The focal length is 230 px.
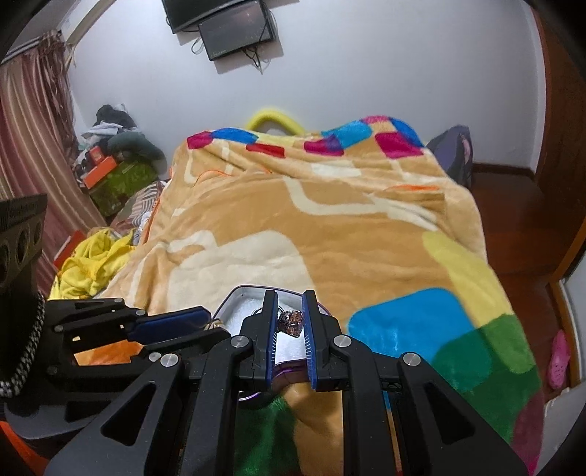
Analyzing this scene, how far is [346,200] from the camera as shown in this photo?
0.289 m

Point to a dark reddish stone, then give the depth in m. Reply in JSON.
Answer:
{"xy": [291, 322], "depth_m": 0.119}

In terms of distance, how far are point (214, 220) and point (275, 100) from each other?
1.174m

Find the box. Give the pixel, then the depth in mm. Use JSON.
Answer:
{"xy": [238, 298], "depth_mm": 190}

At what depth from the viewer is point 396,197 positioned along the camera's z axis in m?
0.339

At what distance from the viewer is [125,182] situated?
1.304 metres

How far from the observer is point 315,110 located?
1.166m

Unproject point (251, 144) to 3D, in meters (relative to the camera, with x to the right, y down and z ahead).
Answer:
(-0.101, -0.284, 0.609)

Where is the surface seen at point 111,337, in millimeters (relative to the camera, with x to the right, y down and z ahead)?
(-112, 60, 103)

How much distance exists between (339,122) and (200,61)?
3.153ft

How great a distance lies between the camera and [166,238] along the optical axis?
1.081 feet

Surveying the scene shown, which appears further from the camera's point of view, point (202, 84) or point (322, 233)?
point (202, 84)

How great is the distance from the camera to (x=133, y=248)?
1.852ft

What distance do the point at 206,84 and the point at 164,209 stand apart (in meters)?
1.084

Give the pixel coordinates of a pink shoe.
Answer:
[558, 359]

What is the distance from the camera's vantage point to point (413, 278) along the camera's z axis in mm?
182

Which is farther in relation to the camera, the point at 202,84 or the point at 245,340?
the point at 202,84

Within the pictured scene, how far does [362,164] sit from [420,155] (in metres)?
0.155

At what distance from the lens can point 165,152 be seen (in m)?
1.499

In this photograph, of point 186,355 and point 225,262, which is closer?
point 186,355
